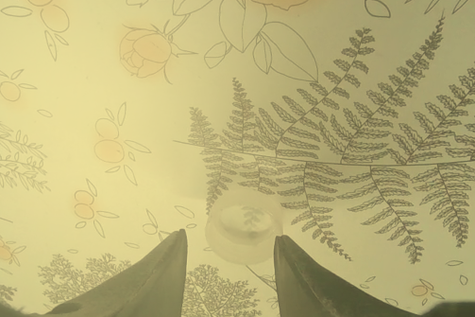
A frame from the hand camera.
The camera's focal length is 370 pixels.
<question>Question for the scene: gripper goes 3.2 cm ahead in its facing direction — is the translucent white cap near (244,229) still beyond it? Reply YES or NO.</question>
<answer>NO</answer>
